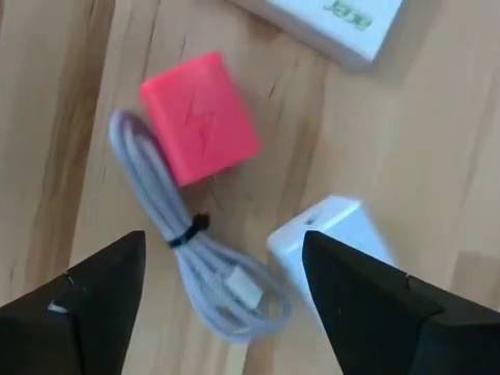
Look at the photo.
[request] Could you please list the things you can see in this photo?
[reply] I can see a pinkish-red block, a bundled light-coloured cable, two white box-like objects and two black gripper fingers over a wooden surface.
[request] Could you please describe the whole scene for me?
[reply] The camera looks down on a light wooden surface with a few small items spread across it. A pinkish-red block with a lightning bolt mark sits beside a light-coloured cable held together by a dark tie, and there are two white box-like objects, one of them with green markings at the top edge. Two black gripper fingers reach in from the bottom corners.
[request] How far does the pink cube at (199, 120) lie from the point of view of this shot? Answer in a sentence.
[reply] It's roughly 4.6 inches from the lens.
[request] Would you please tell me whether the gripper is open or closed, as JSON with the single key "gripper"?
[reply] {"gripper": "open"}
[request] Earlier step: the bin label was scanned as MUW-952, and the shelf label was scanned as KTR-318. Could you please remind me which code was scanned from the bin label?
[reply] It was MUW-952.
